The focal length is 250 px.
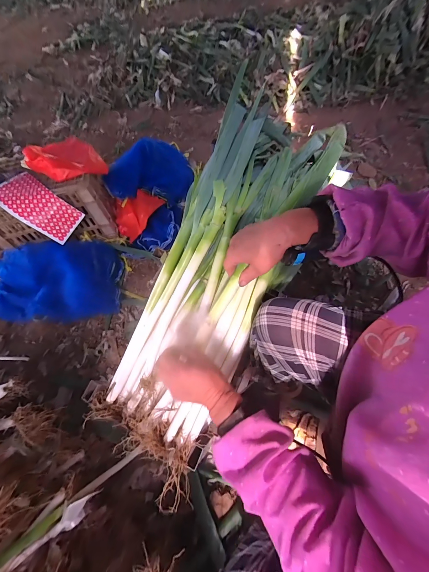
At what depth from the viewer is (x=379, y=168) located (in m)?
1.284

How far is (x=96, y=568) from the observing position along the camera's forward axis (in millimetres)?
481

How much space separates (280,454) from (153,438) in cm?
28.1

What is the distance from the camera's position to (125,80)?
5.971ft

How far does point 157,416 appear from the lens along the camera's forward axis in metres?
0.497

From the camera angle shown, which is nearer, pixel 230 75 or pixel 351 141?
pixel 351 141

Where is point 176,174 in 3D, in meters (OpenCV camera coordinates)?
(-0.184, -0.542, 1.198)

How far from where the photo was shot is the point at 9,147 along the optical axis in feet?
5.747

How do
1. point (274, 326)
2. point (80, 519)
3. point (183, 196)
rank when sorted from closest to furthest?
point (274, 326)
point (80, 519)
point (183, 196)

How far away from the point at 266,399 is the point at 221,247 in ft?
1.803

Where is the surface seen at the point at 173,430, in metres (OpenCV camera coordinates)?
(-0.084, 0.294, 0.501)

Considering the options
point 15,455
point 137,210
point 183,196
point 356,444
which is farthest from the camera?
point 183,196

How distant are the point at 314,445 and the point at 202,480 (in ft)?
1.123

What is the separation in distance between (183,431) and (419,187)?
1.518 m

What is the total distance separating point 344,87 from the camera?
163.4 cm

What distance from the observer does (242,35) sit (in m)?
2.024

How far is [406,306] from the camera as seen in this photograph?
1.010ft

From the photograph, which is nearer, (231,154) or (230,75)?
(231,154)

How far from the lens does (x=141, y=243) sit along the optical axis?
105.3 cm

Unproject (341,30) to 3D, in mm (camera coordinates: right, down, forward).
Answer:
(910, -1837, 1768)

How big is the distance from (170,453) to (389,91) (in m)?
2.252

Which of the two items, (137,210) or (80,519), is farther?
(137,210)

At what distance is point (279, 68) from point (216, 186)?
5.755ft
